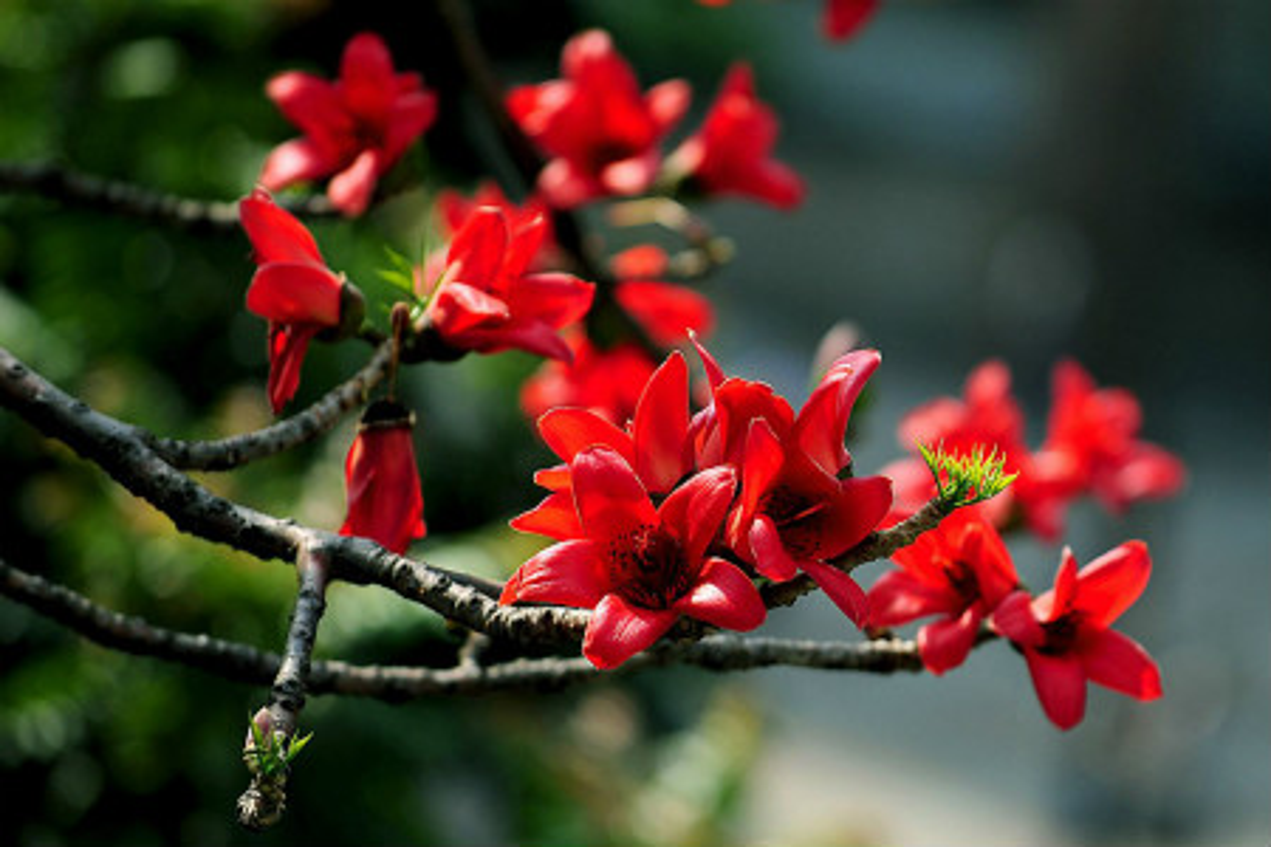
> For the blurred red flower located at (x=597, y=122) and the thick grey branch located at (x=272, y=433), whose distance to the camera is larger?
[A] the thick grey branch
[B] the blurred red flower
B
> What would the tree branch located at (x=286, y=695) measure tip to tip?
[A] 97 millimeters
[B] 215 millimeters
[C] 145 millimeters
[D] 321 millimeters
A
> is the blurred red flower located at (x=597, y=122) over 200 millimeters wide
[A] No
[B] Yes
A
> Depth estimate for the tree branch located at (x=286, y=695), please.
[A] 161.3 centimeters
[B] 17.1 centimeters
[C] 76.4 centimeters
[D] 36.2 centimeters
C
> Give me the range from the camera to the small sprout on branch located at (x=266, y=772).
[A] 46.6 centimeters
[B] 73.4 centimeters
B
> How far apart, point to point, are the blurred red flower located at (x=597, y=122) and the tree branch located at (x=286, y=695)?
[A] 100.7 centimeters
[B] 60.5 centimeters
B
